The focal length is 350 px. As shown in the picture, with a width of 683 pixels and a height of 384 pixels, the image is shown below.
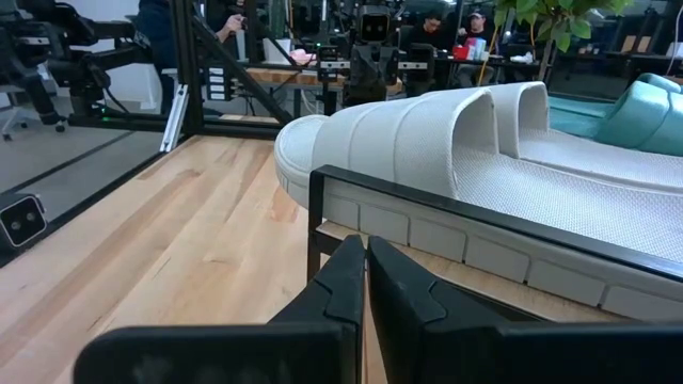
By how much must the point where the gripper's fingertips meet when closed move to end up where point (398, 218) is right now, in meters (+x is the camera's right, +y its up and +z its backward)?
(0.017, 0.005, -0.056)

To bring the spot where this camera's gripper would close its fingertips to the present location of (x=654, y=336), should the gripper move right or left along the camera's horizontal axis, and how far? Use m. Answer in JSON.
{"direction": "right", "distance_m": 0.022}

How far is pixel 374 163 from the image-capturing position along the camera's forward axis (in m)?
0.18

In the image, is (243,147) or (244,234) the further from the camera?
(243,147)

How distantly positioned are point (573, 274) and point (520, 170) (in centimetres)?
8.2

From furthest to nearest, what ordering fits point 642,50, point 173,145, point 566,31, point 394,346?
point 642,50 > point 173,145 > point 566,31 > point 394,346

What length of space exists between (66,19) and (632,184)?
97.6 centimetres

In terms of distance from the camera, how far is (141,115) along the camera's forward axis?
31.85 inches

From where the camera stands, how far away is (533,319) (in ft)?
0.45

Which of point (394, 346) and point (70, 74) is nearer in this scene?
point (394, 346)

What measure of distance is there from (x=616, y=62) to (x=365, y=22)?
15.837ft

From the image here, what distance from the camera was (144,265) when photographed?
36.6cm

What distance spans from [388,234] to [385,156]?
0.127ft

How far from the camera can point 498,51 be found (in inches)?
174.93

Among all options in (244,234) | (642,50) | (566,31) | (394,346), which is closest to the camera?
(394,346)

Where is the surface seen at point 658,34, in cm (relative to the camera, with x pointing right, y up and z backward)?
(346.1, 167.4, -374.2)

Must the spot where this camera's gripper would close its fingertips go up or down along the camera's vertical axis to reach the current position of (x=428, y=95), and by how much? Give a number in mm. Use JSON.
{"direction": "up", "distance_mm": 70}

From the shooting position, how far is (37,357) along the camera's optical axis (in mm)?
263

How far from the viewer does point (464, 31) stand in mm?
4456

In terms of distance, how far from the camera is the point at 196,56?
70.0 centimetres

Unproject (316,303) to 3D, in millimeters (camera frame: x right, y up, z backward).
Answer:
(-4, -21, -65)

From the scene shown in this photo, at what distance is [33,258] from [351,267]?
1.420 ft

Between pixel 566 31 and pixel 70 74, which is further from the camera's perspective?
pixel 70 74

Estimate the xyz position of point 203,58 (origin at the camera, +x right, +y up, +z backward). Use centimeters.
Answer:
(-28.4, 27.3, -72.1)

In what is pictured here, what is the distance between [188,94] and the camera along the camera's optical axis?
72.5cm

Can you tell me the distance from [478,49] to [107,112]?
14.961ft

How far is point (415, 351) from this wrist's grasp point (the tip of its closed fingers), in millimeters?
49
